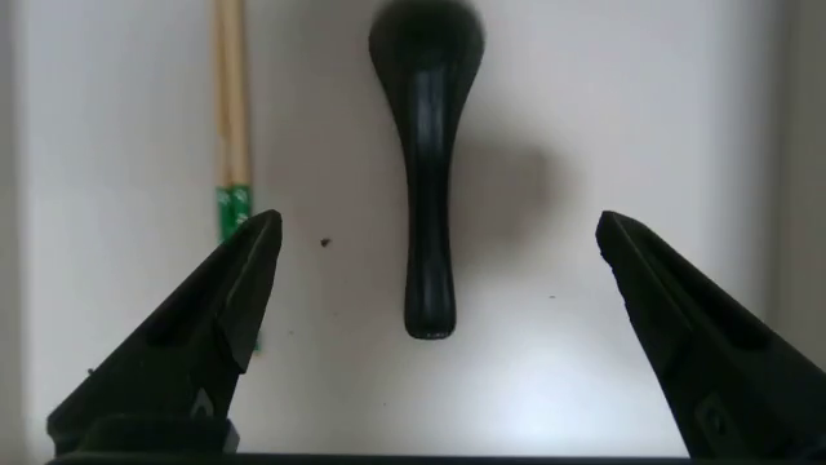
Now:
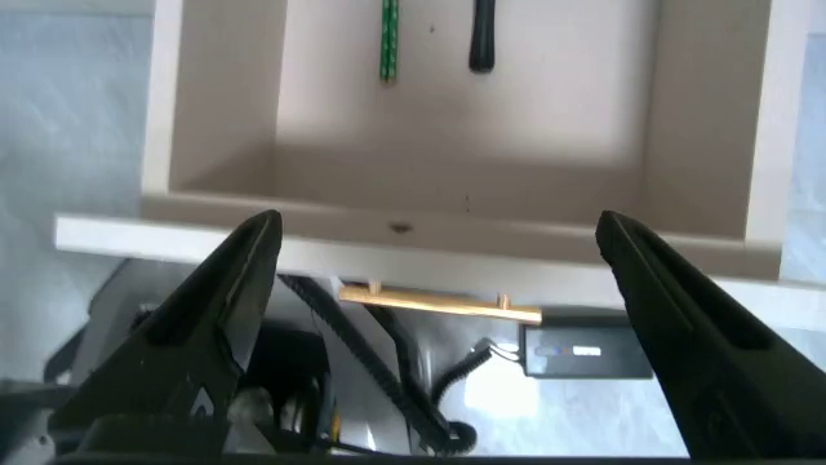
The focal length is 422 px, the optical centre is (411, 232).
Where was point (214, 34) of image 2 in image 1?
out of view
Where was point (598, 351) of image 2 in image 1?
out of view
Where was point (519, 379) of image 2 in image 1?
out of view
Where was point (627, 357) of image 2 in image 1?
out of view
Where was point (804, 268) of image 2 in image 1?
out of view
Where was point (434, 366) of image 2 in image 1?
out of view
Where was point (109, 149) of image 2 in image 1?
out of view
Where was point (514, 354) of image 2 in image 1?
out of view
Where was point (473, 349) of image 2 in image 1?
out of view
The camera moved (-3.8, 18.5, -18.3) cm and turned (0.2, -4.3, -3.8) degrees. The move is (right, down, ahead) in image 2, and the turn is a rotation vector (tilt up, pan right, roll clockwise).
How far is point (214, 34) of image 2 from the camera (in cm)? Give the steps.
Match in image 1: out of view, so can't triangulate
Depth by eye: about 28.3 cm
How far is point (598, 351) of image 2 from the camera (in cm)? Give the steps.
Match in image 1: out of view, so can't triangulate
Depth by eye: about 68.8 cm
